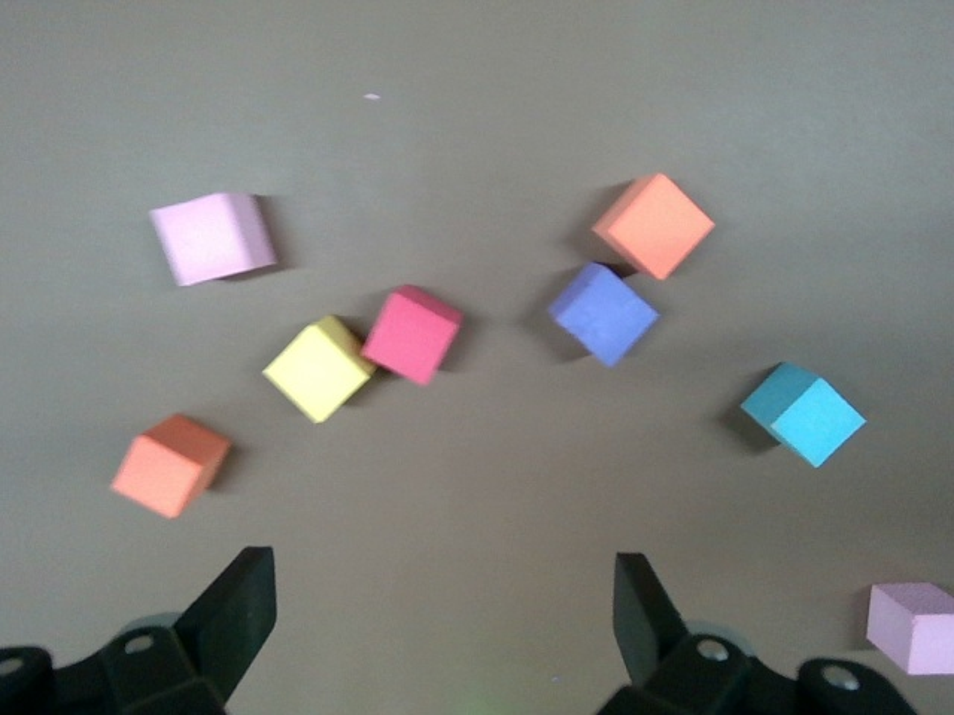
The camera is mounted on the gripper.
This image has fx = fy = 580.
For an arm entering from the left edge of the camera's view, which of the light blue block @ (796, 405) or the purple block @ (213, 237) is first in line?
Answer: the purple block
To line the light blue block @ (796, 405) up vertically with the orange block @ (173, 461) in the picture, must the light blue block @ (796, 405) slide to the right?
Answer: no
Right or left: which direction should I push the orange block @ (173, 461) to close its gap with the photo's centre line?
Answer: right
